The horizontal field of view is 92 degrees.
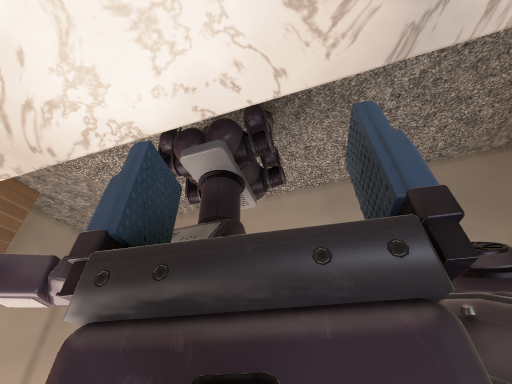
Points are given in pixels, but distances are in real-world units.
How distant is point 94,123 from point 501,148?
244.2 cm

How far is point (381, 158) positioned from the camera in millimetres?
86

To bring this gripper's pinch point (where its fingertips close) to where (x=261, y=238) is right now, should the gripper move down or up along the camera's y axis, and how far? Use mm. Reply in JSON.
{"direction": "down", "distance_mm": 33}

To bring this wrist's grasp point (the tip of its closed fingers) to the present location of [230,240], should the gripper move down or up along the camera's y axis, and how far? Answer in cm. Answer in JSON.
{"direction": "down", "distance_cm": 3.4}

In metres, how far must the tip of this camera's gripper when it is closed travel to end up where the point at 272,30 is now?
0.420

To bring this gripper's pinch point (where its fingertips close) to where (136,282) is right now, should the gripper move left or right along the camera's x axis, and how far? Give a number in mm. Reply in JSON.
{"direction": "left", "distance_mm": 31}

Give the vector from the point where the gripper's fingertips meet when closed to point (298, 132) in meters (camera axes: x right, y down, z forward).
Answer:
(0.276, -0.364, 1.478)

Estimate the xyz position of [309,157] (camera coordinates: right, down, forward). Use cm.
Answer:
(38.7, -24.9, 179.9)

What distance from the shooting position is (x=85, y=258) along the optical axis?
8.3 cm

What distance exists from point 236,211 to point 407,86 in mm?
1201

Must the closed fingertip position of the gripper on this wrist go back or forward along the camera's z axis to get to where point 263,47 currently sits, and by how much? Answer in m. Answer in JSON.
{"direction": "forward", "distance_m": 0.343}

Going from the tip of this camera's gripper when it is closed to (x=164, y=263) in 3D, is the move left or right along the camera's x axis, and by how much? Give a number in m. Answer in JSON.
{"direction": "left", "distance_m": 0.024}

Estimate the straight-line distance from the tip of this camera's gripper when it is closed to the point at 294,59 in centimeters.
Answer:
44.3

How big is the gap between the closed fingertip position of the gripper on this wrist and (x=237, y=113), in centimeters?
142.2

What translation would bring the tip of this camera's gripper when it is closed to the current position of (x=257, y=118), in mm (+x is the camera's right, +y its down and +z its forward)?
(7, -266, 842)

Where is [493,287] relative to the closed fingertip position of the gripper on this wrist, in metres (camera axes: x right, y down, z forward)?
(0.197, 0.099, 0.075)

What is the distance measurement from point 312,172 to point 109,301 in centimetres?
193.9

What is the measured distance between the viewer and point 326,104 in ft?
4.743

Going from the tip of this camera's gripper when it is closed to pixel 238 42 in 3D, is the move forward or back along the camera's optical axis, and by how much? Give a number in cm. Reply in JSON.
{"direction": "forward", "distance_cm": 33.4}

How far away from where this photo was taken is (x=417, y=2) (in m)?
0.422
